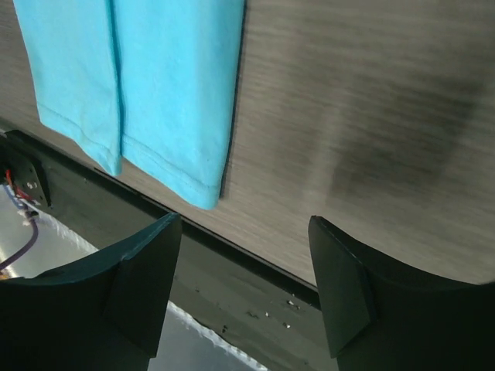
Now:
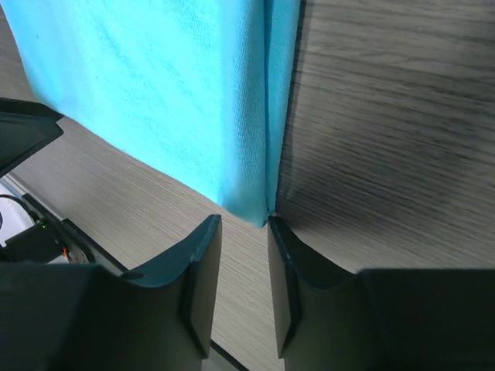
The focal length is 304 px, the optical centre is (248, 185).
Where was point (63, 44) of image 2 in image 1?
out of view
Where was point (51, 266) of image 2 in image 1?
on the gripper
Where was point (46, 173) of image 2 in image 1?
out of view
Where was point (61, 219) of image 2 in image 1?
[5, 132]
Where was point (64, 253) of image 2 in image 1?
[7, 179]
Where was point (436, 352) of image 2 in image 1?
on the gripper
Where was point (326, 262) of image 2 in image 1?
on the gripper
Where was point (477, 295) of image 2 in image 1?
on the gripper
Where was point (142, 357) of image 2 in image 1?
on the gripper
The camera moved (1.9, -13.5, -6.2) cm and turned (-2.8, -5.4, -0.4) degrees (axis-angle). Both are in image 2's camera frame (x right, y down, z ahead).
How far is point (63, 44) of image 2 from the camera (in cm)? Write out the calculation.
In image 1: out of view, so can't triangulate
Depth by eye ≈ 17.5 cm
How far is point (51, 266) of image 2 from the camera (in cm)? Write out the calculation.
In image 1: it moves with the camera, so can't triangulate
Depth by eye ≈ 3.5 cm
